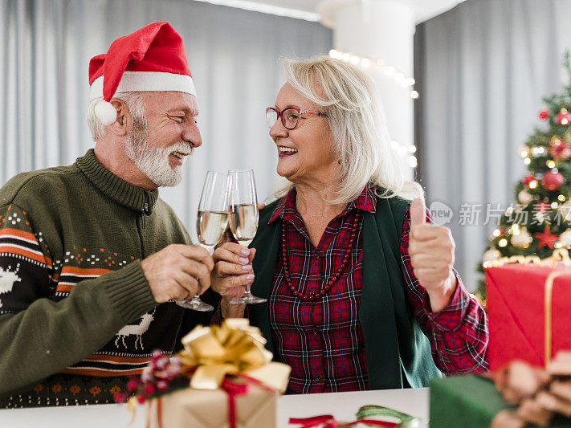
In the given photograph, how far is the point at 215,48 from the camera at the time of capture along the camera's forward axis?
468 centimetres

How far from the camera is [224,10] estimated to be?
4.72 meters

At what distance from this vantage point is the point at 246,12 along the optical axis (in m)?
4.80

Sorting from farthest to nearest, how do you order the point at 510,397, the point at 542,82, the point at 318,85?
the point at 542,82 > the point at 318,85 > the point at 510,397

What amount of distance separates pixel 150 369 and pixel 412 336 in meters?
0.98

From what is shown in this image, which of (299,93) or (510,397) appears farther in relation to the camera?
(299,93)

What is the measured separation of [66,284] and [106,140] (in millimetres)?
488

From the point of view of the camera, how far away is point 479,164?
4608 millimetres

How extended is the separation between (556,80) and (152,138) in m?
3.49

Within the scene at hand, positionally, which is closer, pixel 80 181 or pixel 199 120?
pixel 80 181

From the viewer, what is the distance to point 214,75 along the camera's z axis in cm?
468

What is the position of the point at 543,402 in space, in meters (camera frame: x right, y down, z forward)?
(0.23, 0.17, 0.49)

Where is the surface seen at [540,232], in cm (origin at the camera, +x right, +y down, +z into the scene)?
(162, 12, 341)

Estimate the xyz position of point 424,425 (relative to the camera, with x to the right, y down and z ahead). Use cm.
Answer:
(21, 32, 80)

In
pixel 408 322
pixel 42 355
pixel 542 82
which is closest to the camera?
pixel 42 355

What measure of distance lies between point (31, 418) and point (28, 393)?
17.6 inches

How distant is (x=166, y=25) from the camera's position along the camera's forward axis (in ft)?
5.32

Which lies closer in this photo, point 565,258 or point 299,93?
point 565,258

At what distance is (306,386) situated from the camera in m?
1.43

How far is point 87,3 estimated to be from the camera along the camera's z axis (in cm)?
422

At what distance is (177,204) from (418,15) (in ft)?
8.19

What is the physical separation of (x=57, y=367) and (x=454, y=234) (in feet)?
13.5

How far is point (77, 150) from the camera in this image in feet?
13.7
